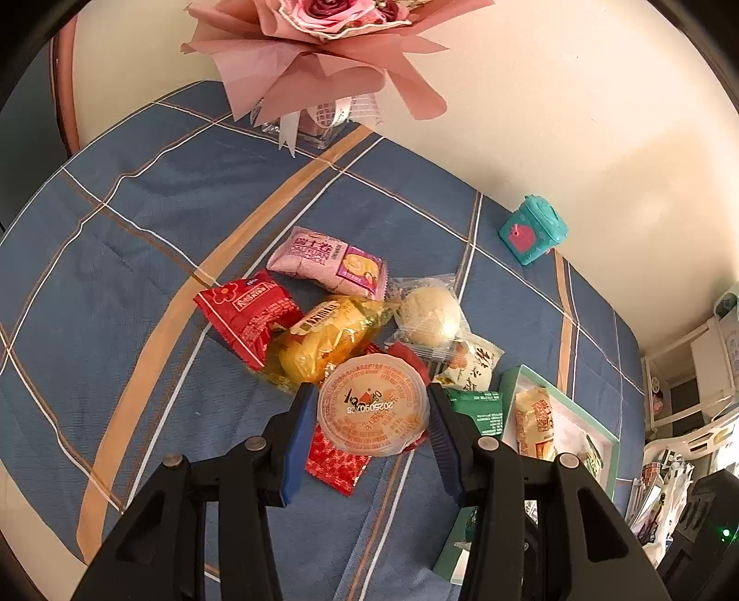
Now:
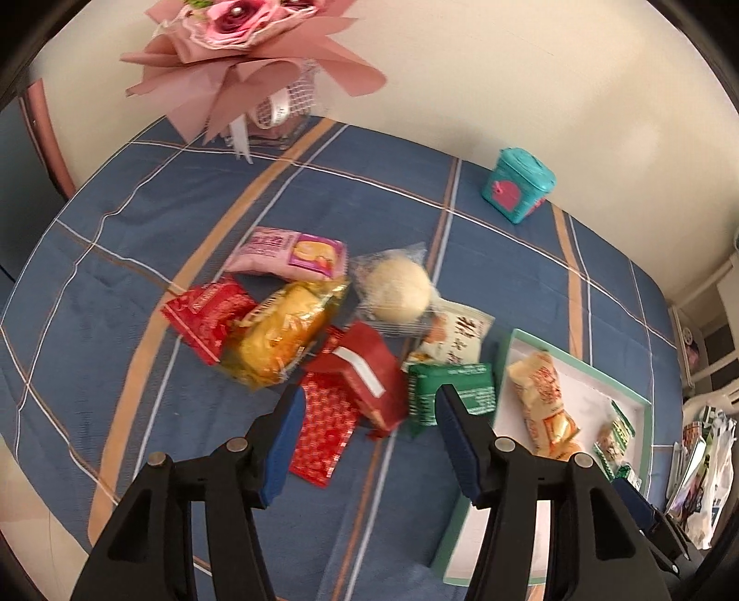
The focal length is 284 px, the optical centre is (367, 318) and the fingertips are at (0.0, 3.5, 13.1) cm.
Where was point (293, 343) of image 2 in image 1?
[340, 356]
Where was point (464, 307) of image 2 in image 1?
[481, 339]
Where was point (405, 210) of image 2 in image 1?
[435, 237]
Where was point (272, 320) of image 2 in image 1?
[327, 332]
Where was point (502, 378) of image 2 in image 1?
[509, 406]
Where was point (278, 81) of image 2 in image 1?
[352, 84]
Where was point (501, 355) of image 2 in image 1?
[506, 385]
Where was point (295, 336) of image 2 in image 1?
[343, 349]
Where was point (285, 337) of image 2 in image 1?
[335, 349]
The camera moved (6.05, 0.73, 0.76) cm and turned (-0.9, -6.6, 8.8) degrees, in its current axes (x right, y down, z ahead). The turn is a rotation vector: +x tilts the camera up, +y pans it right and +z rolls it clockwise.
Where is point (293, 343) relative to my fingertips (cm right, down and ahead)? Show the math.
Match in image 1: (340, 356)
Lens distortion: small
Without the rotation = (340, 356) rotated by (0.9, 6.6, -8.8) degrees = (378, 353)
Parallax in x = 378 − 293 = 85 px
Pixels from centre = 378 − 367 = 11 px
Depth = (focal length × move right − pixels from centre × move ahead) / parallax = (284 × 6.05 − 11 × 0.76) / 85 = (1718.2 − 8.36) / 85 = 1709.84 / 85 = 20.1 cm
Right of the camera ≈ -5.4 cm
Down from the camera ≈ 1.9 cm
Offset = (right, down, depth) − fingertips = (-5.4, 1.9, 20.1) − (0.0, 3.5, 13.1) = (-5.4, -1.6, 7.0) cm
Is that point where the fingertips would close? no
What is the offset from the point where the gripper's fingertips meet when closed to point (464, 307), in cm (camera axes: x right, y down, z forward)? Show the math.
Match in image 1: (481, 339)
Lens distortion: too large to triangulate
Depth ≈ 25.9 cm
Right of the camera ≈ 9.2 cm
Down from the camera ≈ -1.0 cm
Offset = (right, down, depth) − fingertips = (9.2, -1.0, 25.9) − (0.0, 3.5, 13.1) = (9.2, -4.5, 12.8) cm
Is that point where the fingertips would close? no
